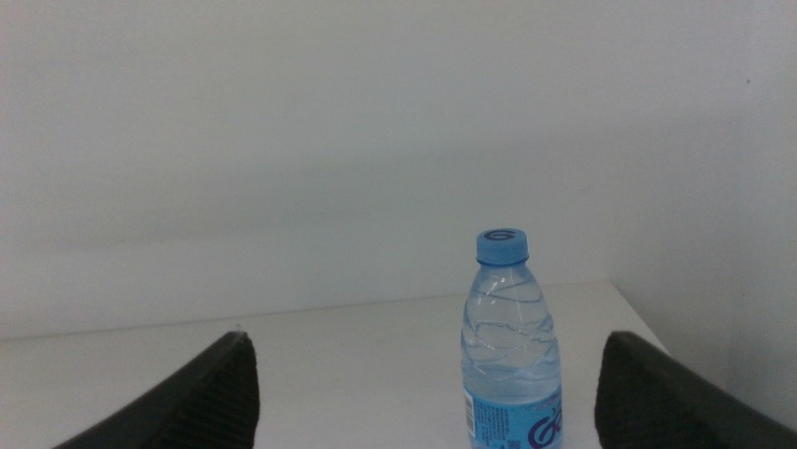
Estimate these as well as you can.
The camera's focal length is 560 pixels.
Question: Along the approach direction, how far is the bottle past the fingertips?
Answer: 20.5 centimeters.

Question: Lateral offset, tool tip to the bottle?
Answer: 6.5 centimeters right to line up with the bottle.

